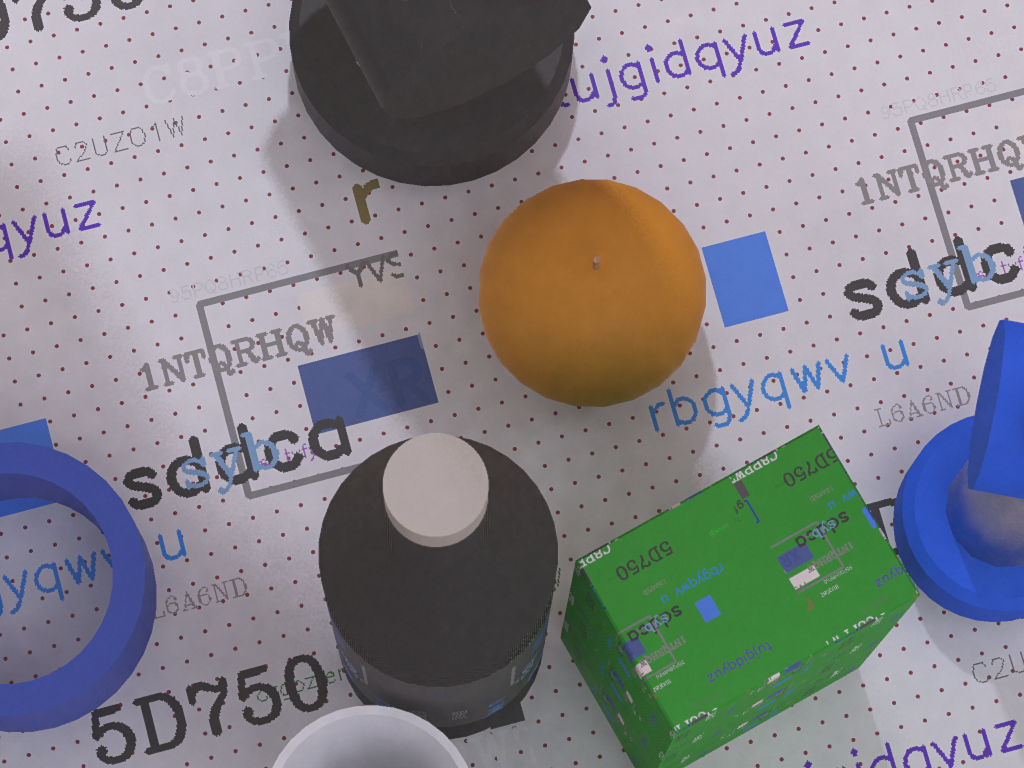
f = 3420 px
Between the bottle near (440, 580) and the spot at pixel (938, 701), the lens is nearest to the bottle near (440, 580).
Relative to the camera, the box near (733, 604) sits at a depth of 109 cm.
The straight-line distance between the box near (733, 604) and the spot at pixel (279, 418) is 25 cm.
